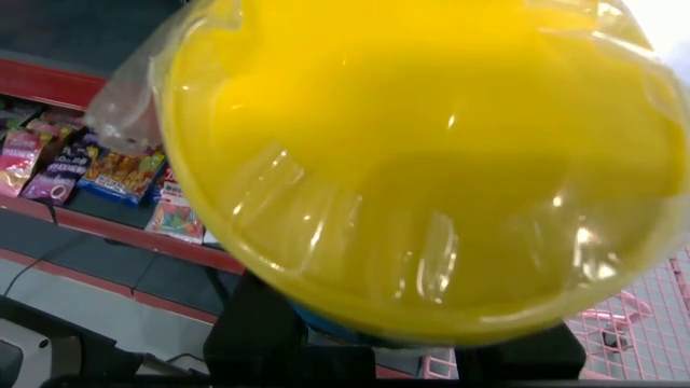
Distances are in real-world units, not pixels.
range pixel x=145, y=286 to pixel x=184, y=309:
5.9 inches
camera distance pixel x=152, y=283 minus pixel x=142, y=245:
13.5 inches
nearer item, pixel x=145, y=286 vs pixel x=18, y=25:
Pixel x=18, y=25
pixel x=159, y=236-pixel x=121, y=272 closer to camera:
Pixel x=159, y=236
pixel x=184, y=309 observed depth:
42.6 inches
